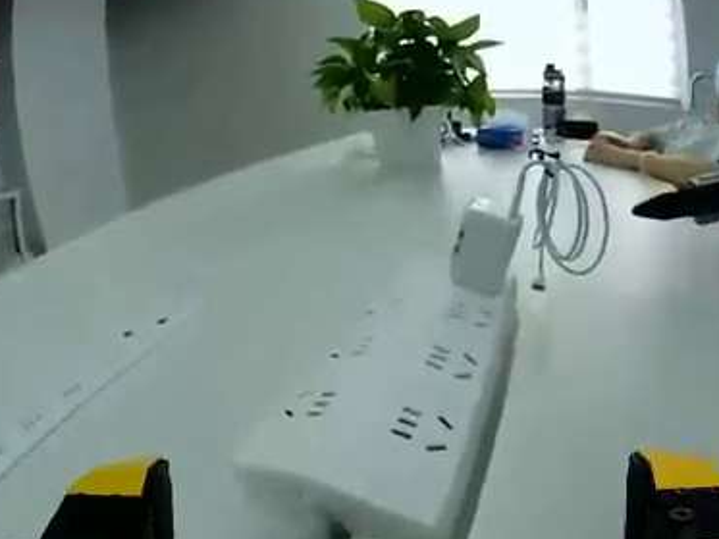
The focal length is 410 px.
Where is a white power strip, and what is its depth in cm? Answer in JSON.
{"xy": [382, 426], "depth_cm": 15.3}
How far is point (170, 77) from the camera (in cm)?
252.1
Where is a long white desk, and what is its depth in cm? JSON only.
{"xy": [681, 368], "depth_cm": 19.7}
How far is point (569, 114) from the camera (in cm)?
191.8
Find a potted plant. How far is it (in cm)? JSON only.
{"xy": [407, 79], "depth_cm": 67.1}
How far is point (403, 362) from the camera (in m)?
0.190
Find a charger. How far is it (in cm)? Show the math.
Location: (484, 249)
Edge pixels: (472, 290), (496, 206)
Apparent span = sqrt((496 - 472)**2 + (290 - 206)**2) = 87 px
True span ~ 5.4 cm
Depth = focal length * true span / apparent span = 410 * 5.4 / 87 = 25.4 cm
